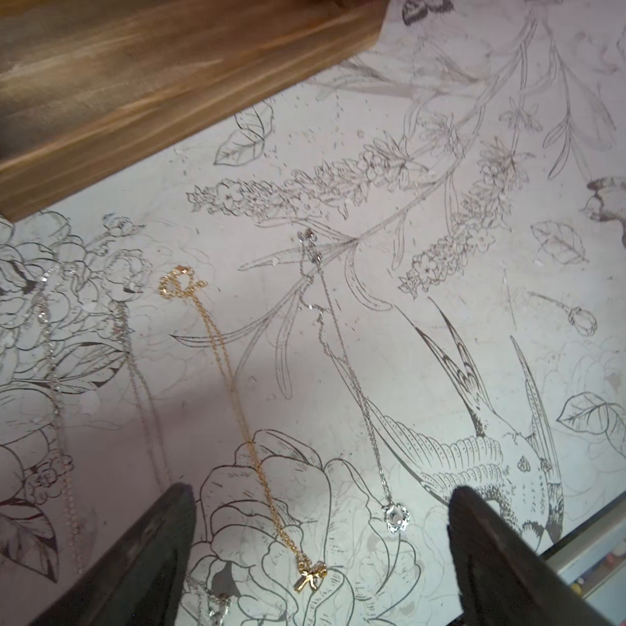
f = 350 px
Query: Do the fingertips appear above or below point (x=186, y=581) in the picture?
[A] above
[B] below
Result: A
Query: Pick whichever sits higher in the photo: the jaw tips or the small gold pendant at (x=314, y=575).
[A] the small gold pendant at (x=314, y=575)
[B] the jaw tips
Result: B
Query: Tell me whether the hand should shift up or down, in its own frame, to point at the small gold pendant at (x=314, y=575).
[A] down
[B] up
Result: A
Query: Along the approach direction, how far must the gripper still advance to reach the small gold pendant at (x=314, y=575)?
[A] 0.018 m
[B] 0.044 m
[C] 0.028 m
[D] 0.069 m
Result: B
